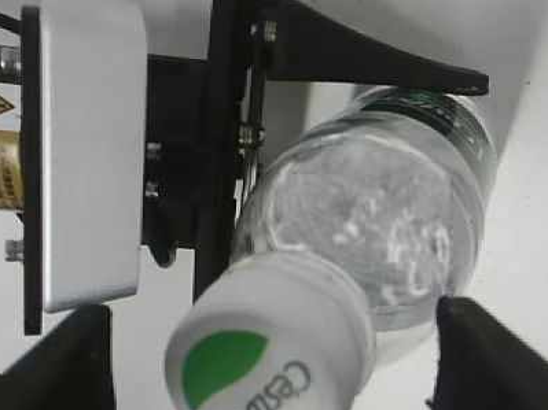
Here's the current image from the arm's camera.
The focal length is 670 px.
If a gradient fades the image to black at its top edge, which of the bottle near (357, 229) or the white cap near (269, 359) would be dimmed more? The bottle.
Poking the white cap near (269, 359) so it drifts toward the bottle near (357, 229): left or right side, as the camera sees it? Left.
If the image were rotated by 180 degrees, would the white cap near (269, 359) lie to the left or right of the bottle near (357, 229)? Right.
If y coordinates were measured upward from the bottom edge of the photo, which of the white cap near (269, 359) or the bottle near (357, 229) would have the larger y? The bottle.
